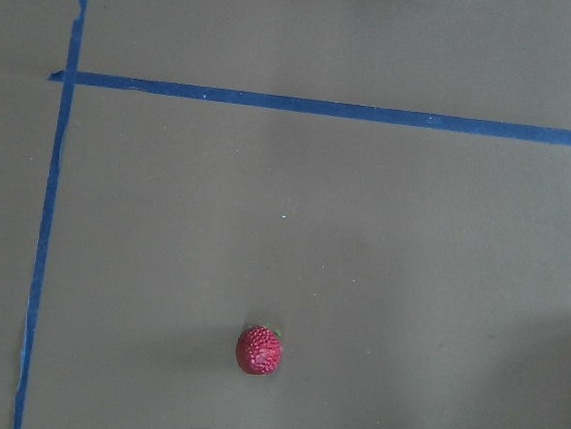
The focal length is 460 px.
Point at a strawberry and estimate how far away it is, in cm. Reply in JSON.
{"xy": [257, 343], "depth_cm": 31.2}
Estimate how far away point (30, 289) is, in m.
0.365
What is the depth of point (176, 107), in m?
0.349
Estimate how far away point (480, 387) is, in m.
0.310
